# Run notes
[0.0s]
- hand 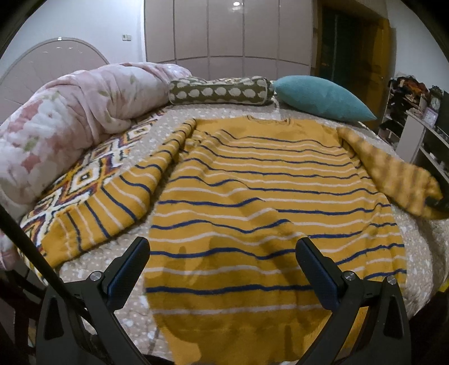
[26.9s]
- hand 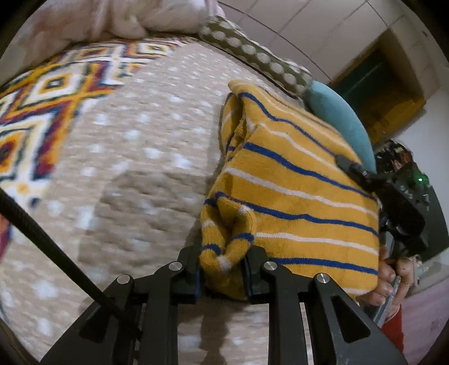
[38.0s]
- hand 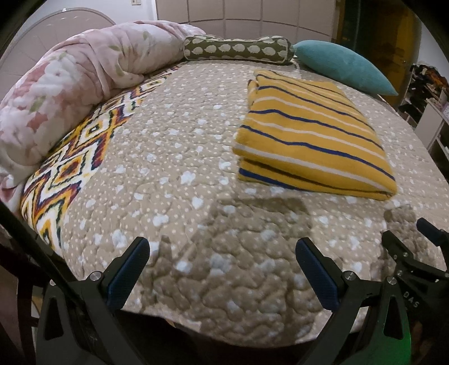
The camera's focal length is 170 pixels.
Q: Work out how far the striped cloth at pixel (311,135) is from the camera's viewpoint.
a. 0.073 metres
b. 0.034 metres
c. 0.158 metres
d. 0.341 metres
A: c
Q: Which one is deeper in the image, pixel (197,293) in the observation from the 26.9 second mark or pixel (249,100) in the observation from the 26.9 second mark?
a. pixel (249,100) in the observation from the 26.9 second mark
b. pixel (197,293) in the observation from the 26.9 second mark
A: a
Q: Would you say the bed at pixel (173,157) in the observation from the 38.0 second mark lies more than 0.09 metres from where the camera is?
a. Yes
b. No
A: a
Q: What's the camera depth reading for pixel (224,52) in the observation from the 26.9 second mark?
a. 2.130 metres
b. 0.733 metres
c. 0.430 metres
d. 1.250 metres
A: c
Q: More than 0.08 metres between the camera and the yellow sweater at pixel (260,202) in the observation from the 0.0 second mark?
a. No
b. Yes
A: b
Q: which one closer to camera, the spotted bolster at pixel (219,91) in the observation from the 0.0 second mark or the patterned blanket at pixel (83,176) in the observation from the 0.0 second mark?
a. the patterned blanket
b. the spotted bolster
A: a
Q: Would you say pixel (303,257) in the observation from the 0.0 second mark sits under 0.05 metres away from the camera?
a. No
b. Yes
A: a
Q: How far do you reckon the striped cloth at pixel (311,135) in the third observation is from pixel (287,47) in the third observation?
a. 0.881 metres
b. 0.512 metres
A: b
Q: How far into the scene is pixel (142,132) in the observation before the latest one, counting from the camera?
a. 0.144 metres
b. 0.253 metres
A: a
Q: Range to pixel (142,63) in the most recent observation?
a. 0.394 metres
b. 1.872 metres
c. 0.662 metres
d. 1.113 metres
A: a
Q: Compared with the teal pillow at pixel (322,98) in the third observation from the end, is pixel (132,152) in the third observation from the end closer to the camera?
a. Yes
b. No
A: a
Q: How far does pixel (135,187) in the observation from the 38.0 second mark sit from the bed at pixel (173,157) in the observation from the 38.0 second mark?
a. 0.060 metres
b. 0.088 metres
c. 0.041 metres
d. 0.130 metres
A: a
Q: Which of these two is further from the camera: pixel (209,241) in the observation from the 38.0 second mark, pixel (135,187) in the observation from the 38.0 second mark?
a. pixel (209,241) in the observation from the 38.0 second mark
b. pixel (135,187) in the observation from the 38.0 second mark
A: b
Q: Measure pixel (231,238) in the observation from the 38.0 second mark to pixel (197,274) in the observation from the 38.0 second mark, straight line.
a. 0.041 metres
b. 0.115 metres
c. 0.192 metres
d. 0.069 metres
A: a
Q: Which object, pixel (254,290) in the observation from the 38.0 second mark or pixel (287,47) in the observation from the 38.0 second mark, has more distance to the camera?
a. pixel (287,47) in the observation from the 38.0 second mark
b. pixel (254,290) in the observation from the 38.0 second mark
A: a
